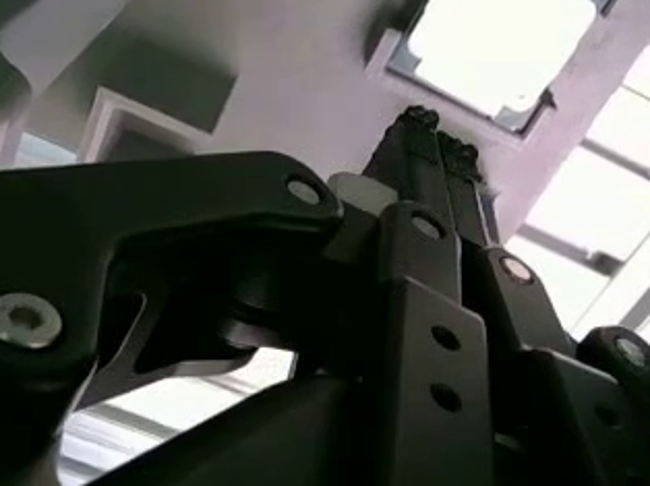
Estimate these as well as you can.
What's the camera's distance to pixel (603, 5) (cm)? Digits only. 22.7
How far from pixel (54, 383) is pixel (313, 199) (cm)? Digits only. 5.2
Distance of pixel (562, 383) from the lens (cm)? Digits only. 9.5
